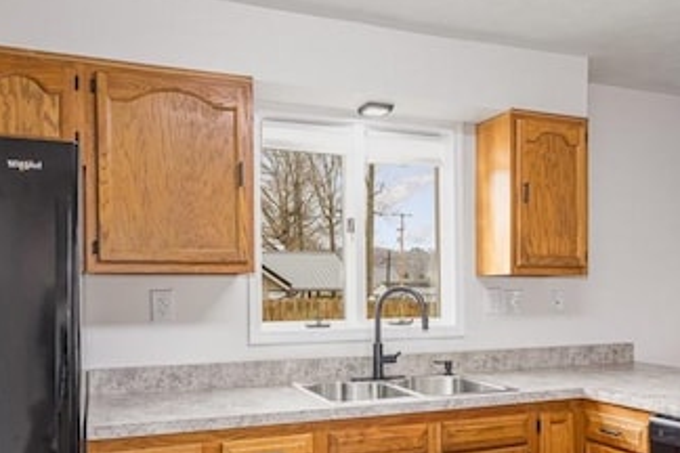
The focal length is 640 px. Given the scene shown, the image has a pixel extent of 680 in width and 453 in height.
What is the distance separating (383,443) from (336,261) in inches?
41.8

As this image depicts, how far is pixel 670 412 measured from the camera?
217 centimetres

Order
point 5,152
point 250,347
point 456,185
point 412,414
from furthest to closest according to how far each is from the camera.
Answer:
point 456,185, point 250,347, point 412,414, point 5,152

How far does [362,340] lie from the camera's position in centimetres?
302

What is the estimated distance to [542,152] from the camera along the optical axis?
3.07 m

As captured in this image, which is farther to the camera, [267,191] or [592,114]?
[592,114]

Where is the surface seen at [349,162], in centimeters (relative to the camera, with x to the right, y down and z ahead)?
(5, -30, 317)

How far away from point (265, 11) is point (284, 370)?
150 cm

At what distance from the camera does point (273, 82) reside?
2.72 m

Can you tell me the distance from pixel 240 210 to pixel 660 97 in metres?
2.71

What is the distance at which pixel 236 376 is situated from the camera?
2.71 meters

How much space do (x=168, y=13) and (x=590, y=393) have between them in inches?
89.0

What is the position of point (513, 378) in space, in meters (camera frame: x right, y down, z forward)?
(0.82, 0.72, 2.94)

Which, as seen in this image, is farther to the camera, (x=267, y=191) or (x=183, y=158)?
(x=267, y=191)

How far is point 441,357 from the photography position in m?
3.09

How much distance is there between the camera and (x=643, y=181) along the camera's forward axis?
372 cm

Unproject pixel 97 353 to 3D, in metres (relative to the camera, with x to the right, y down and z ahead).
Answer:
(-0.97, 0.51, 2.52)

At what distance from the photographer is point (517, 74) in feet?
10.3

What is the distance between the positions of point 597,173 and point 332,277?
1.64 metres

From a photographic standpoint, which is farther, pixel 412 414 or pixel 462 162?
pixel 462 162

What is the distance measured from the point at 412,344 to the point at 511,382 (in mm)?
509

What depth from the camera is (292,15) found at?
9.03 ft

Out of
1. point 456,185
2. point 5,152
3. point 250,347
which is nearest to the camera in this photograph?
point 5,152
